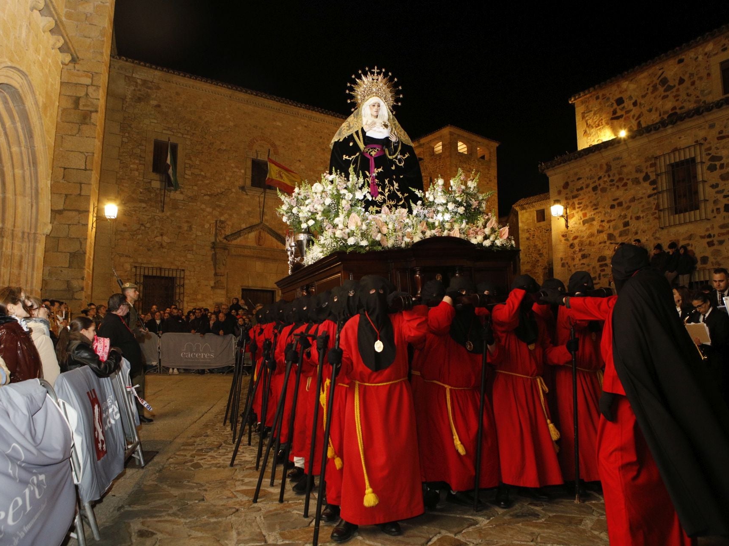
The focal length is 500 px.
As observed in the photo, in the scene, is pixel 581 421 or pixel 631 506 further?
pixel 581 421

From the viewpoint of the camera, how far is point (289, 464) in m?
5.52

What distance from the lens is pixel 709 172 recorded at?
12320mm

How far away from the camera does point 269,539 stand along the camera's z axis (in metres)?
3.47

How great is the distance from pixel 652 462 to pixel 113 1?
1272 cm

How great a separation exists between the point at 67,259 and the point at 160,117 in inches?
488

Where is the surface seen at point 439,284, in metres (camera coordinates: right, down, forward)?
(0.61, 0.10, 4.10)

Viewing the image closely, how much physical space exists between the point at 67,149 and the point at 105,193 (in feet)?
32.5

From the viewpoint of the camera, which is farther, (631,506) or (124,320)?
(124,320)

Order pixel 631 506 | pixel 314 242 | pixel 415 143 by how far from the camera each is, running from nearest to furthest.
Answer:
pixel 631 506 < pixel 314 242 < pixel 415 143

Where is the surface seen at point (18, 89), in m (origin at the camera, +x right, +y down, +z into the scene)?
(-5.53, -2.94, 8.05)

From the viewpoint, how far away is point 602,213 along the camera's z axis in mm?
14711

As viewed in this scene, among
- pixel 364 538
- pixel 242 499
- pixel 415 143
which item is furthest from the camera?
pixel 415 143

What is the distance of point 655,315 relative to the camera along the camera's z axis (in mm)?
2813

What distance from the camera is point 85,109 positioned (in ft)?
33.3

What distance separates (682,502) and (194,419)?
722cm

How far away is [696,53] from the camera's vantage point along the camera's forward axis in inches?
533

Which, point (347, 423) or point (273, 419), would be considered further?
point (273, 419)

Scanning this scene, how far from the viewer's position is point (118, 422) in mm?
5022

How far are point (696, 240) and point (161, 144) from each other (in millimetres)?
18741

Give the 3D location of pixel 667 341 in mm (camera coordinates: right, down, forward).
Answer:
(1671, 380, 2760)

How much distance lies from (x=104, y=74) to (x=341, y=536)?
35.0ft

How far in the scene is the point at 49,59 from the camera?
30.3 ft
